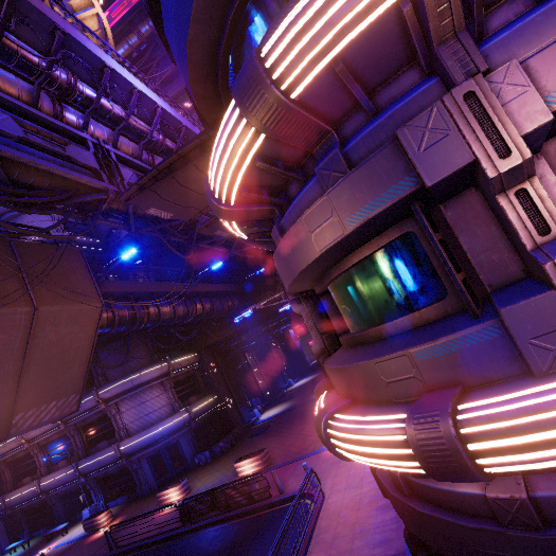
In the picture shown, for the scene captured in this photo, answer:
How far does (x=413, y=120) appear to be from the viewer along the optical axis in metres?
3.80

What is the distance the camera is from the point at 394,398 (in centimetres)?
461

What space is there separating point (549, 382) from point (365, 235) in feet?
8.59

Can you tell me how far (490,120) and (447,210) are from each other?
1.02 metres

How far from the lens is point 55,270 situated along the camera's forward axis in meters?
13.1

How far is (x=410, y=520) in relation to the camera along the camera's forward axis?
209 inches

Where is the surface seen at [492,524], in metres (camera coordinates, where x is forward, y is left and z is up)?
(4.00, -2.66, -3.05)

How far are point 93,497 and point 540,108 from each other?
36504mm

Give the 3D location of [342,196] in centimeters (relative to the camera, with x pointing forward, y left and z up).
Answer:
(452, -85, 106)

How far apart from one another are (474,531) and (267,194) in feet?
18.6

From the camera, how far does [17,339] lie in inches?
446

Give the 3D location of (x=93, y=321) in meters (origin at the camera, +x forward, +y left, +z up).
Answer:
(14.10, 7.66, -1.84)

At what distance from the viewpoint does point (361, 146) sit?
14.4 feet

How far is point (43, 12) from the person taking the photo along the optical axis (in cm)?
1108

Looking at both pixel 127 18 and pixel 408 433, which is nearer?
pixel 408 433

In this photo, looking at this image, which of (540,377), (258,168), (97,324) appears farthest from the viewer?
(97,324)

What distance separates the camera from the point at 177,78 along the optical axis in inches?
1677

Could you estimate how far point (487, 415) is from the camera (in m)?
3.20

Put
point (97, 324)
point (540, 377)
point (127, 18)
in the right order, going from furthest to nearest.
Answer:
point (127, 18) → point (97, 324) → point (540, 377)

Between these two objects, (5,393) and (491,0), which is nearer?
(491,0)

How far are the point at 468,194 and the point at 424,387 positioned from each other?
242 centimetres

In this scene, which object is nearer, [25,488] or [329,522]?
[329,522]

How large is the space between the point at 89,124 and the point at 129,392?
2067 centimetres
